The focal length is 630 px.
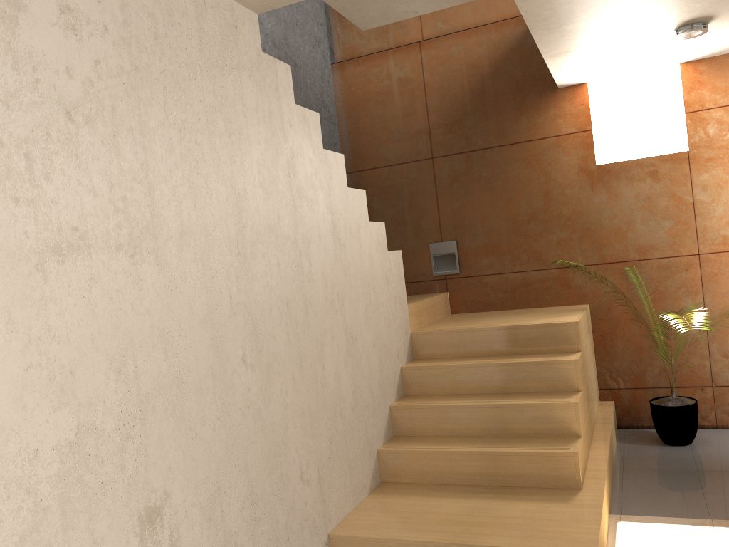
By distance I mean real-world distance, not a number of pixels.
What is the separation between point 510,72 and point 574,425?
9.01 ft

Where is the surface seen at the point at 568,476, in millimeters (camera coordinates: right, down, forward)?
(989, 986, 3062)

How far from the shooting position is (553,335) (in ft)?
12.4

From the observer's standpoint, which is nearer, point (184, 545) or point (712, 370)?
point (184, 545)

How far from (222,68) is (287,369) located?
124cm

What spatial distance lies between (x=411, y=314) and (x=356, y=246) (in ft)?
2.96

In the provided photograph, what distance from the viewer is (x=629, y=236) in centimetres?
451

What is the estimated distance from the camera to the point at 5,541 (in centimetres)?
145

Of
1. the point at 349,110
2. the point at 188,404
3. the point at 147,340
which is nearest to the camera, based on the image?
the point at 147,340

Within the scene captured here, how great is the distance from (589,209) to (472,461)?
2.25 meters

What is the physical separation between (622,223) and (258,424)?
3.21 meters

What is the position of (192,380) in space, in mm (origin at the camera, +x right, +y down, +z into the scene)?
(-574, 358, 2109)

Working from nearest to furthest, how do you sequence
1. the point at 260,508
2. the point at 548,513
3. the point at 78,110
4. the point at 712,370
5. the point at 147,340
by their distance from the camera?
the point at 78,110 < the point at 147,340 < the point at 260,508 < the point at 548,513 < the point at 712,370

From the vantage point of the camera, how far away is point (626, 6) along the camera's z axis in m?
3.14

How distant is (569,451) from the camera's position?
3.06 m

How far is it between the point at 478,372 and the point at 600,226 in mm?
1635

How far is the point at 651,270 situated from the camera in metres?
4.46

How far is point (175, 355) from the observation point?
2044 millimetres

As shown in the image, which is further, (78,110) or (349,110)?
(349,110)

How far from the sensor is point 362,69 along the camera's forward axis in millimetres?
5230

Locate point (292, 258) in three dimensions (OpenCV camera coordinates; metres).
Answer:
(-0.32, -0.07, 2.80)

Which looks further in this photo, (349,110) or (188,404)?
(349,110)

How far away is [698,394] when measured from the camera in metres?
4.39
